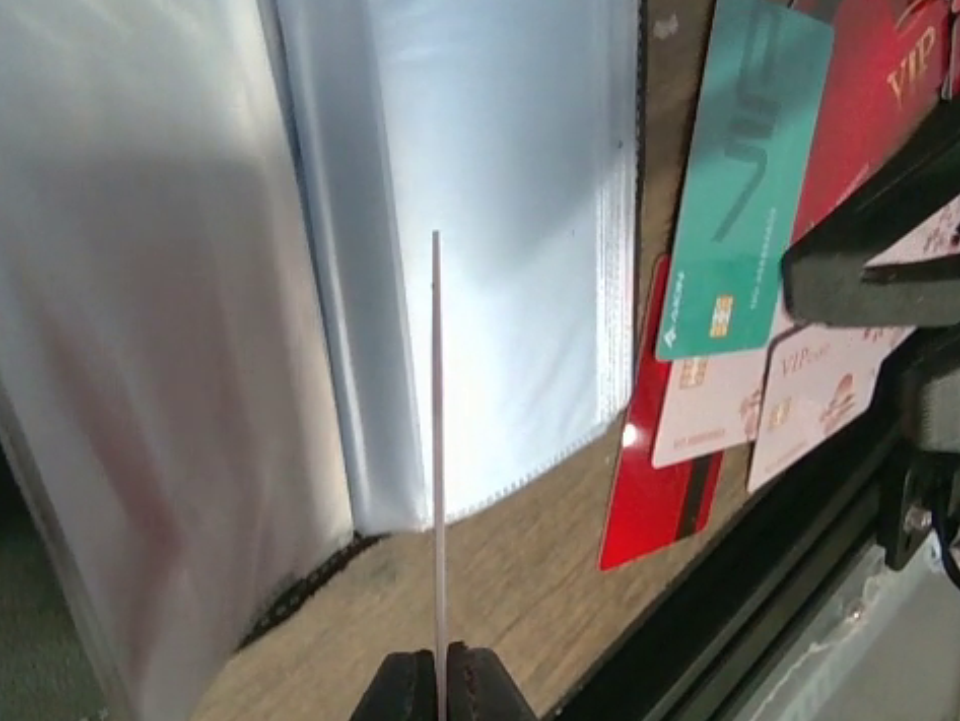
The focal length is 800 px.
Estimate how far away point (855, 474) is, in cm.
31.7
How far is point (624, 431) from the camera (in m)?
0.202
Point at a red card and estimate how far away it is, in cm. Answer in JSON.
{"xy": [660, 506], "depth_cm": 22.5}
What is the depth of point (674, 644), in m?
0.267
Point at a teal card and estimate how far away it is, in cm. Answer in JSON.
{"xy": [768, 53], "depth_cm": 19.0}
